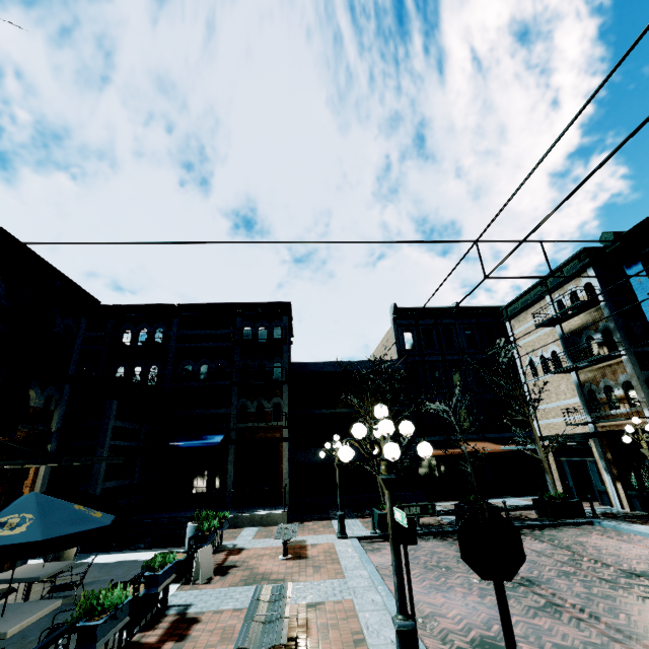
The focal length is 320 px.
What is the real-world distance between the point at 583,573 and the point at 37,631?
12392 mm

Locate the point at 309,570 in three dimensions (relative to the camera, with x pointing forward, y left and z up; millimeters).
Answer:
(9070, 411, -6874)

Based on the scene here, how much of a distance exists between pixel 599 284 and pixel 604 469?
8.79 metres

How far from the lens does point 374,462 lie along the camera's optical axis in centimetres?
1414

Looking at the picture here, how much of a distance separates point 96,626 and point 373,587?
18.9ft

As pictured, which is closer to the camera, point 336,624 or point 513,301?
point 336,624

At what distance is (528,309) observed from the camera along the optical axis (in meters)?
20.6

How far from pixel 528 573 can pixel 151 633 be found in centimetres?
891

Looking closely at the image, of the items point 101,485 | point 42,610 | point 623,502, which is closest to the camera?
point 42,610

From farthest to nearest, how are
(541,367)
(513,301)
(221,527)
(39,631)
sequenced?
(513,301) → (541,367) → (221,527) → (39,631)

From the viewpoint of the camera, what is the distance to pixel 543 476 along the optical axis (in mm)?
22125

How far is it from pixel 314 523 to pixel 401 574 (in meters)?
12.3

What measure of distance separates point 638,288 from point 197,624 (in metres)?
18.7

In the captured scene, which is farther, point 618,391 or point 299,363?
point 299,363

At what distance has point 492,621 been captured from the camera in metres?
6.22

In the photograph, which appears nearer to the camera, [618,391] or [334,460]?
[618,391]

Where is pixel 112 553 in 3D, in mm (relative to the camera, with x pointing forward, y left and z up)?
(11766, 7703, -8291)

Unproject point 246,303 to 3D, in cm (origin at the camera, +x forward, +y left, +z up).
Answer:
(2138, 511, 137)

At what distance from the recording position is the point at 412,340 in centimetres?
2528

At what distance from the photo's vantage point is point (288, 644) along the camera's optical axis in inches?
219

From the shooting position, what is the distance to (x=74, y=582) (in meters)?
7.25

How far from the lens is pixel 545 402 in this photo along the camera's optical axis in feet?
63.5

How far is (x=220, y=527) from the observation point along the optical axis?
11.2 metres
